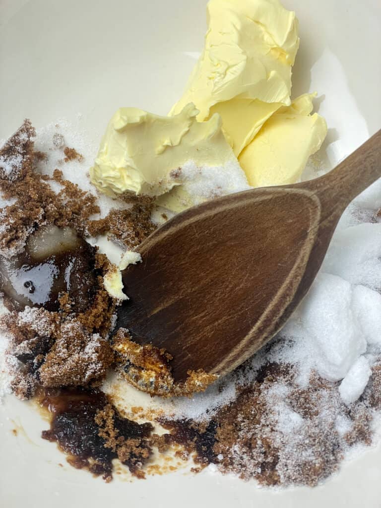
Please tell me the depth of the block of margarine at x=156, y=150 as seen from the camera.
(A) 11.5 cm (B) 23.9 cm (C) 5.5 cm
B
